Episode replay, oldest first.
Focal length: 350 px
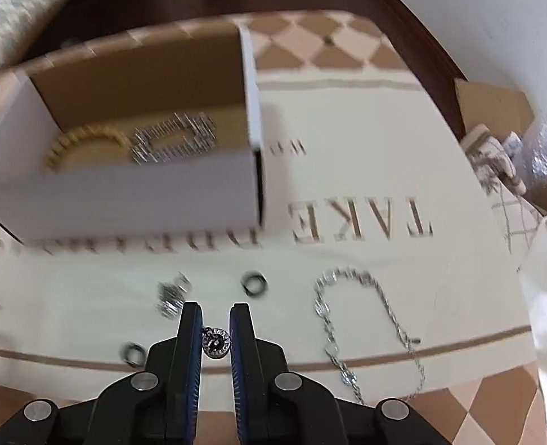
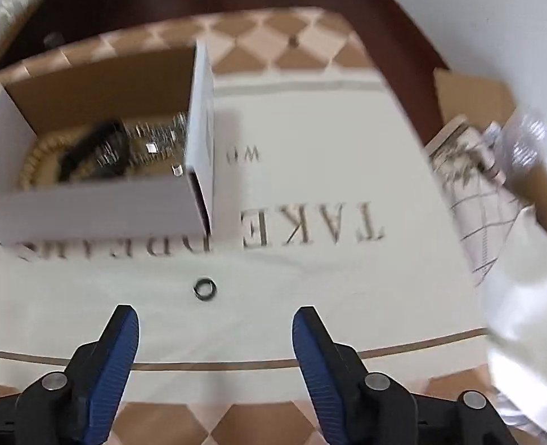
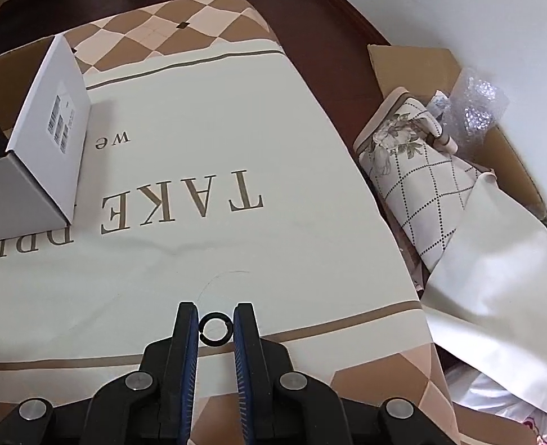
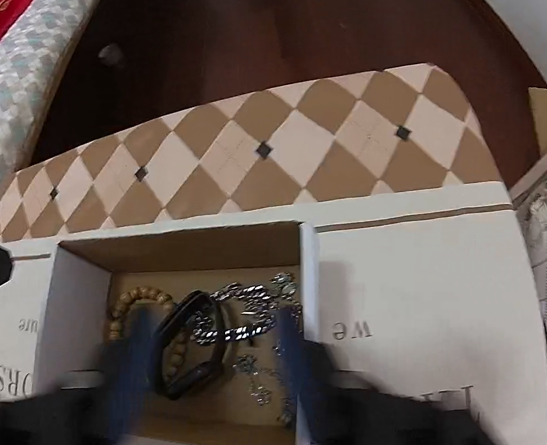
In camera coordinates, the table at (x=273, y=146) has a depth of 0.29 meters.
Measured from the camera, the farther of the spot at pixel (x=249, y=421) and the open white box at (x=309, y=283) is the spot at pixel (x=249, y=421).
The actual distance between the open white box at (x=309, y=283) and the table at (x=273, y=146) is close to 0.16 meters.
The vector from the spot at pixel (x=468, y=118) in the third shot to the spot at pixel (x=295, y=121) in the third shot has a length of 0.56 meters.
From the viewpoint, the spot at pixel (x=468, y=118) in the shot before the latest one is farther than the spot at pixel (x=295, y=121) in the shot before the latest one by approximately 0.38 meters.
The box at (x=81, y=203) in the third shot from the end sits 0.18 meters from the camera.
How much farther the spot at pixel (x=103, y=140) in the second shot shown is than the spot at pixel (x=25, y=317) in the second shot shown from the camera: 0.05 meters.
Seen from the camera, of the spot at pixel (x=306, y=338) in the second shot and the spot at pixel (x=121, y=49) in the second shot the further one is the spot at pixel (x=121, y=49) in the second shot.
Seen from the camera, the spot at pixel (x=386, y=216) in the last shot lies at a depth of 0.25 meters.
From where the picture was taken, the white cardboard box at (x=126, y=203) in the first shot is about 0.18 meters away.
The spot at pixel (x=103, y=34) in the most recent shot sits 1.30 meters from the camera.
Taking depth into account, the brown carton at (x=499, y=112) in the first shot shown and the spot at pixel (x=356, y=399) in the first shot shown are 0.72 meters apart.
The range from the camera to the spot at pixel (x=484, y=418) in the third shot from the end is 0.06 meters.
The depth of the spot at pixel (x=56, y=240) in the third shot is 0.18 meters.
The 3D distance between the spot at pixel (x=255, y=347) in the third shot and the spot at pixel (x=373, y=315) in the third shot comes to 0.10 meters.
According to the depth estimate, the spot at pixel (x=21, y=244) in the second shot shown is 0.22 meters from the camera.
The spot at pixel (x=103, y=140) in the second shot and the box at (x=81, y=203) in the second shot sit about 0.09 meters from each other.
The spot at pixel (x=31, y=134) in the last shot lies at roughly 0.50 meters from the camera.
